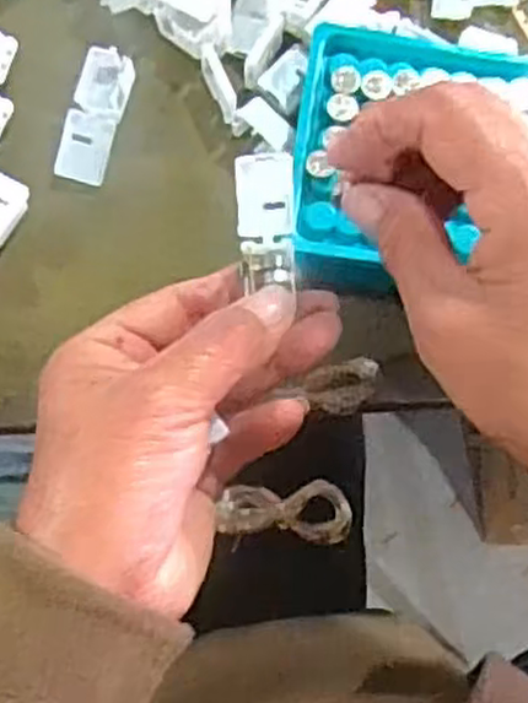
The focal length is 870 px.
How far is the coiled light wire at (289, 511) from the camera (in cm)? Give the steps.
Endpoints: (215, 511), (352, 512)
Physical span: about 5.4 cm
Apparent span = sqrt((352 - 215)^2 + (512 - 511)^2) = 137 px
Distance = focal length * physical span / apparent span = 870 * 5.4 / 137 = 34.3 cm
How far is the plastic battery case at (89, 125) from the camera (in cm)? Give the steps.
Endpoints: (116, 49), (73, 182)
Physical span: about 5.7 cm
Apparent span = sqrt((116 - 73)^2 + (182 - 49)^2) = 140 px
Distance = focal length * physical span / apparent span = 870 * 5.7 / 140 = 35.4 cm
